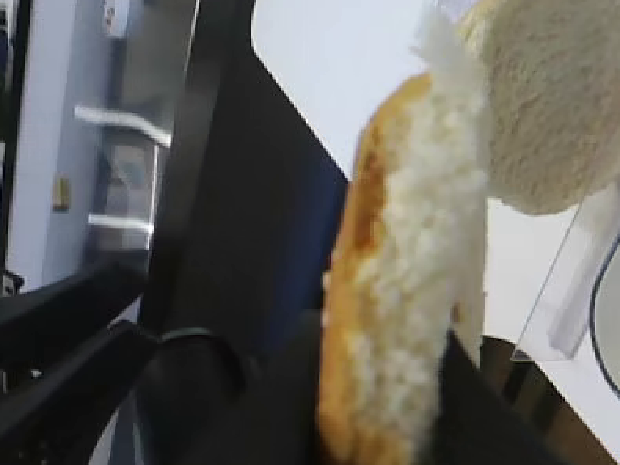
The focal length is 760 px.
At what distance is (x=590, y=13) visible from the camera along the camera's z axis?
9.51 inches

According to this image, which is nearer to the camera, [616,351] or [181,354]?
[616,351]

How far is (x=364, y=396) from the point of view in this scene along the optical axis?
0.276ft

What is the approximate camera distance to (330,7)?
0.52m

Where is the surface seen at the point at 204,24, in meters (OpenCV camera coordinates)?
(-0.100, -0.197, 0.724)

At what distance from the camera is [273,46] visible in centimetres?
61.8

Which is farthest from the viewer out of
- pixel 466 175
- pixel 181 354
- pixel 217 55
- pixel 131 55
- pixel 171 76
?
pixel 131 55

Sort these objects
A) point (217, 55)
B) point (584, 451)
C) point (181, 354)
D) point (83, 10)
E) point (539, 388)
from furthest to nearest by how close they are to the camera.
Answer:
point (83, 10) > point (217, 55) > point (181, 354) > point (539, 388) > point (584, 451)

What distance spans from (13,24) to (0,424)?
4.233ft

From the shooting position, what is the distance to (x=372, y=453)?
84mm

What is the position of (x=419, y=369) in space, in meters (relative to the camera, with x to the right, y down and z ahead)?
(0.012, 0.015, 0.086)

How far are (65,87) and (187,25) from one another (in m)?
0.80

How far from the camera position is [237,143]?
2.586 ft

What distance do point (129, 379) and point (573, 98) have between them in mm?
205

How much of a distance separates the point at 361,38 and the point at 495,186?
24.5 centimetres

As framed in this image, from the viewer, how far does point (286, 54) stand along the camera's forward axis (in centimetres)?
59.4

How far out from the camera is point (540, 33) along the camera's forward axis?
24.1 cm

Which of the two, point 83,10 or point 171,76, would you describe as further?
point 83,10

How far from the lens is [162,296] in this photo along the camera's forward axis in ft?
2.92

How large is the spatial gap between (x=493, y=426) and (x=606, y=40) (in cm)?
20.1

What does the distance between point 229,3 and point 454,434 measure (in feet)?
2.21

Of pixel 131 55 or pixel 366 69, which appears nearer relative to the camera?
pixel 366 69

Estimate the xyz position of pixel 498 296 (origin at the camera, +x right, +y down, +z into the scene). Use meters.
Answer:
(0.088, 0.030, 0.355)
